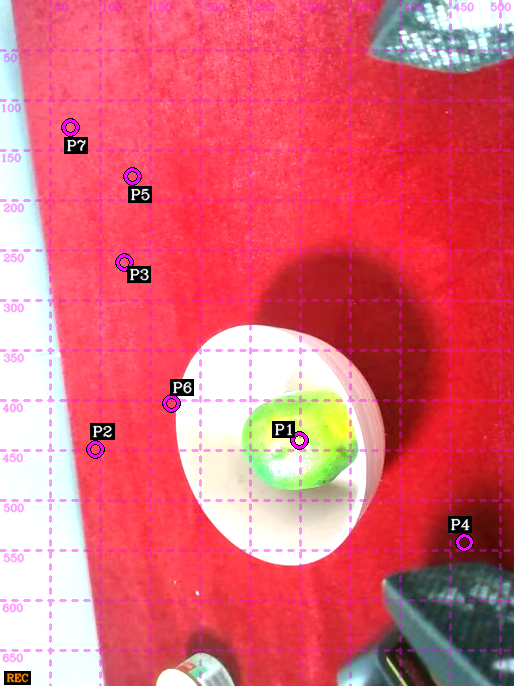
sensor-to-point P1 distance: 402 mm
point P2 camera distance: 627 mm
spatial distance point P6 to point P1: 179 mm
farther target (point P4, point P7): Point P7
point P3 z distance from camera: 572 mm
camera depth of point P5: 554 mm
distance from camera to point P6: 551 mm
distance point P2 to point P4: 360 mm
